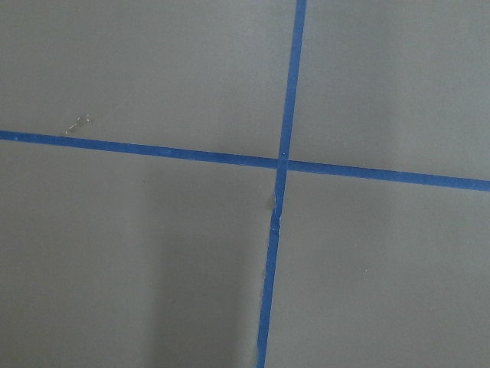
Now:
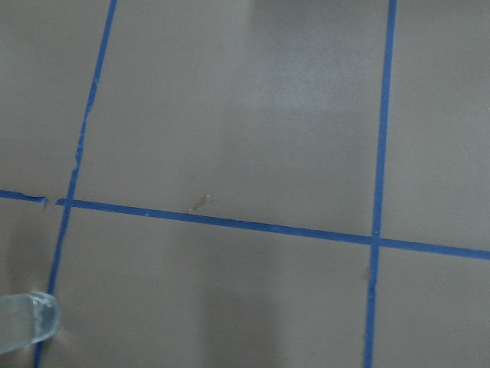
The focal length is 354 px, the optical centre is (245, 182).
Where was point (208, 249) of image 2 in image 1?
[87, 178]
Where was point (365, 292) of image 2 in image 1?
[268, 223]
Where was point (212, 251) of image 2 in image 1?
[91, 180]
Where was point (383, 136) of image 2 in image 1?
[297, 38]
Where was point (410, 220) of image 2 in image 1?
[324, 139]
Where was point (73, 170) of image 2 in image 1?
out of view
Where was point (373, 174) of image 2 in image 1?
[283, 84]
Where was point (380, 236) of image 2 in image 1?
[289, 158]
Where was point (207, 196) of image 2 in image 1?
[86, 115]
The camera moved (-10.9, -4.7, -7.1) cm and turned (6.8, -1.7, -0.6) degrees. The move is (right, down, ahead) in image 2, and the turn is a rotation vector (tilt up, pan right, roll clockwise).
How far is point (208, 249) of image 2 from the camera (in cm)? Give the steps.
Same point in image 1: (87, 178)
Lens distortion: small
Without the rotation = (87, 178) rotated by (-6.8, 1.7, 0.6) degrees = (98, 218)
Disparity in x = 98 − 208 = -110 px
Pixels from centre = 98 − 245 = -147 px
Depth = (focal length × move right − pixels from centre × move ahead) ÷ disparity = (354 × (-10.9) − (-147) × (-7.1)) ÷ (-110) = (-3858.6 − 1043.7) ÷ (-110) = -4902.3 ÷ (-110) = 44.6 cm
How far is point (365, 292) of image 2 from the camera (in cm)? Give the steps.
Same point in image 1: (268, 223)
Lens distortion: small
Without the rotation = (268, 223) rotated by (-6.8, 1.7, 0.6) degrees = (279, 267)
Disparity in x = 279 − 365 = -86 px
Pixels from centre = 279 − 245 = 34 px
Depth = (focal length × move right − pixels from centre × move ahead) ÷ disparity = (354 × (-10.9) − 34 × (-7.1)) ÷ (-86) = (-3858.6 − (-241.4)) ÷ (-86) = -3617.2 ÷ (-86) = 42.1 cm
